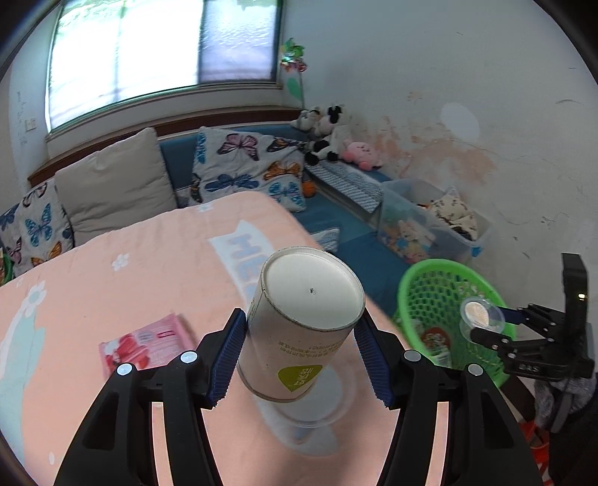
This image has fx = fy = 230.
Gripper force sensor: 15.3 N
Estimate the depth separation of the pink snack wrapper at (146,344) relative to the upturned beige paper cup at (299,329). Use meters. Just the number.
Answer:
0.106
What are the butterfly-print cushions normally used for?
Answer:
They are used for leaning or resting on comfortably.
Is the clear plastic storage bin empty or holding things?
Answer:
The clear plastic bin is holding things.
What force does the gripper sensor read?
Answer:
15.3 N
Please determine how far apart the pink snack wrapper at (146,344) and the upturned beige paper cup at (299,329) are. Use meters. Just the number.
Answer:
0.209
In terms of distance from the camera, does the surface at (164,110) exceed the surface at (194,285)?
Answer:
Yes.
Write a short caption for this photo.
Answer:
A black gripper holds a pale cylindrical container over a peach-covered table while another gripper holds a clear item by a green basket.
